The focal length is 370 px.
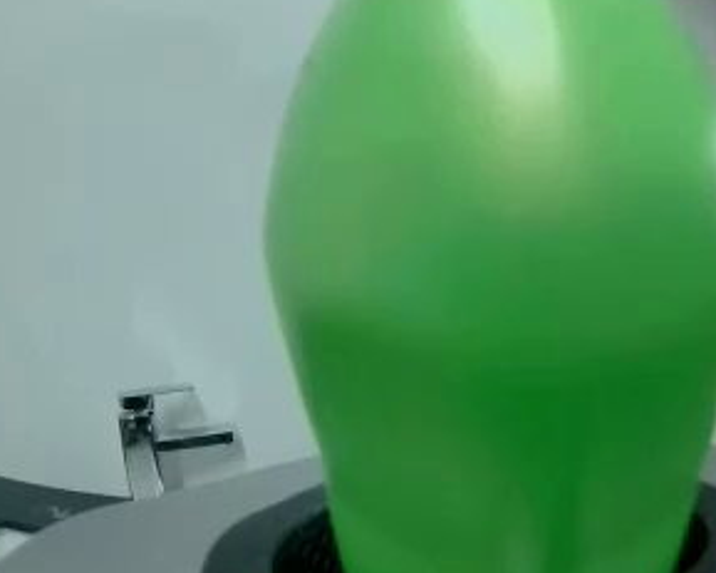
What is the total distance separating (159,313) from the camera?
1.744 feet

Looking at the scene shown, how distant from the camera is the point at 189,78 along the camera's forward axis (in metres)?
0.53

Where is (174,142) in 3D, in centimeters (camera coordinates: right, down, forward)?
(-27.6, -19.8, 53.3)

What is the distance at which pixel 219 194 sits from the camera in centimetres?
54.1

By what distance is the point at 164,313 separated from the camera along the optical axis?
53.3 cm

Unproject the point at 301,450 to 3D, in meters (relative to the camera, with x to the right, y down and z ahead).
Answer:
(-0.090, 0.237, 0.553)

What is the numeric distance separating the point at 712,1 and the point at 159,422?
1929 mm

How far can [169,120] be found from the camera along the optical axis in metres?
0.53

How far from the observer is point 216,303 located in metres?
0.54

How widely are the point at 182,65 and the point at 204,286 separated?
1.098 ft

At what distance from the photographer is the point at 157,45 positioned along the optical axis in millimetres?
527

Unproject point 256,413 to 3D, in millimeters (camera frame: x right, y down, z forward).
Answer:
(-147, 178, 546)

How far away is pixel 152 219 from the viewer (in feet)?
1.74

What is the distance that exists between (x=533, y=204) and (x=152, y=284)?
0.58 meters

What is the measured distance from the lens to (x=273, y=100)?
1.799 feet
